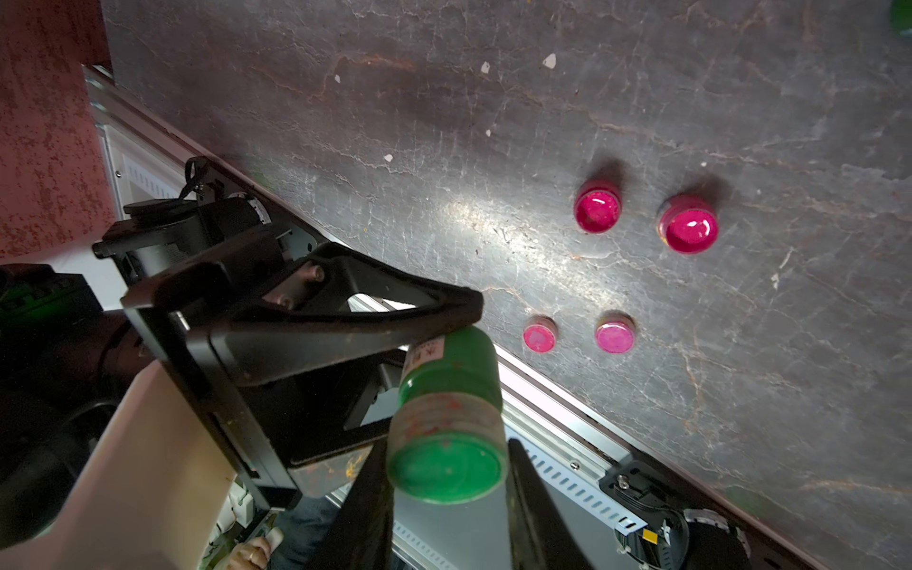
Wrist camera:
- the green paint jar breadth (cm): 3.0
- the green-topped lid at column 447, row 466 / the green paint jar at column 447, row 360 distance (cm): 2.6
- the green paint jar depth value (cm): 9.6
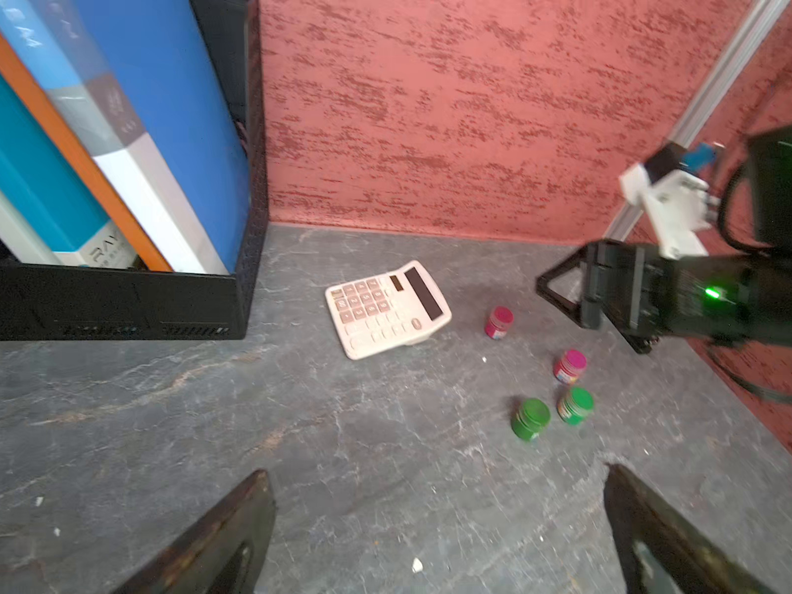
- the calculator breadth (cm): 14.8
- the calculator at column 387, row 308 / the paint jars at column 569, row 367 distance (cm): 26.1
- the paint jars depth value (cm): 46.2
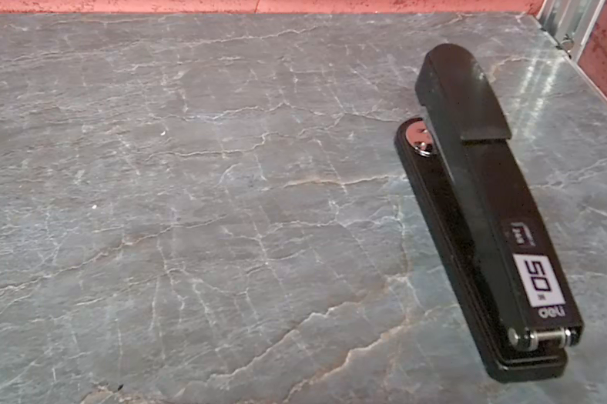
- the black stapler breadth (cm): 5.2
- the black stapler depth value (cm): 21.6
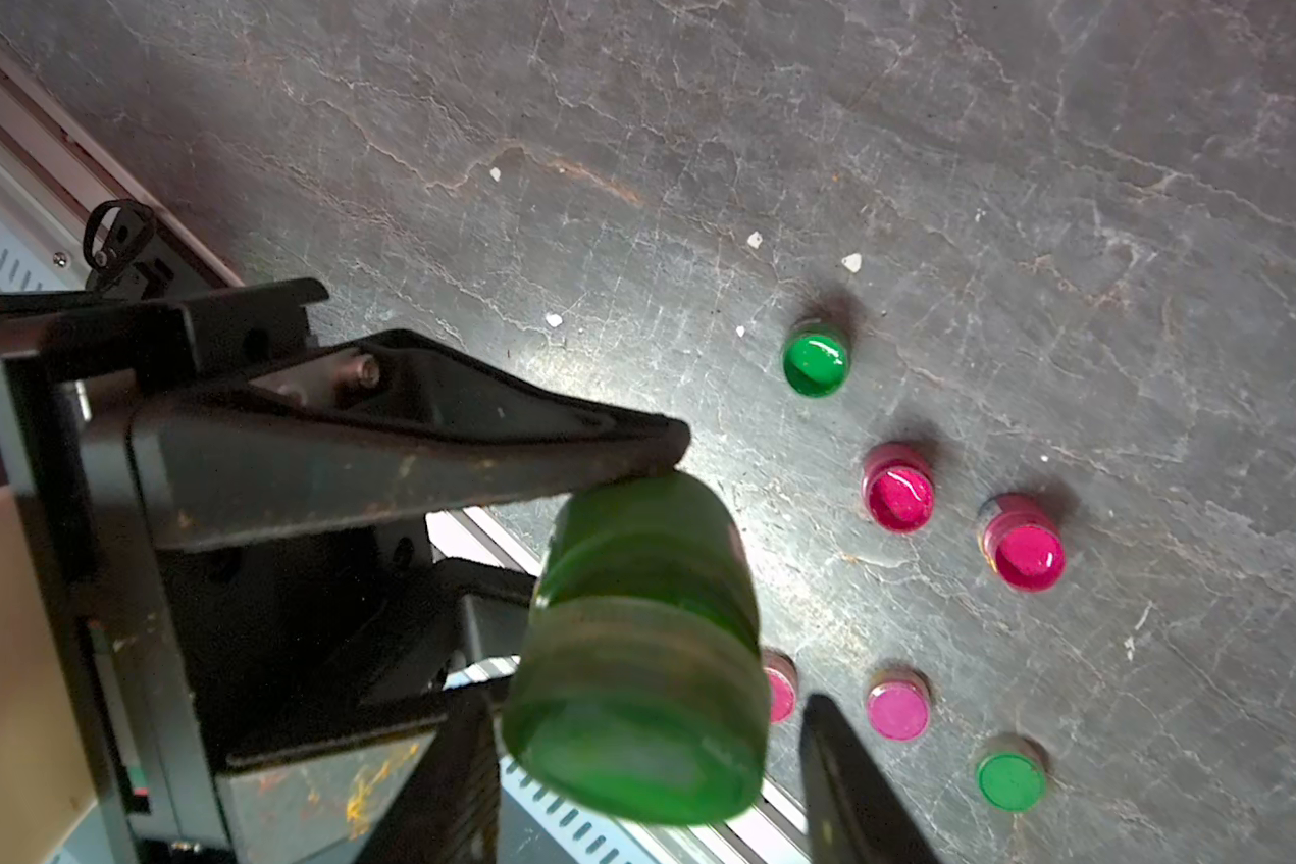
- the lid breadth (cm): 3.2
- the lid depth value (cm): 8.2
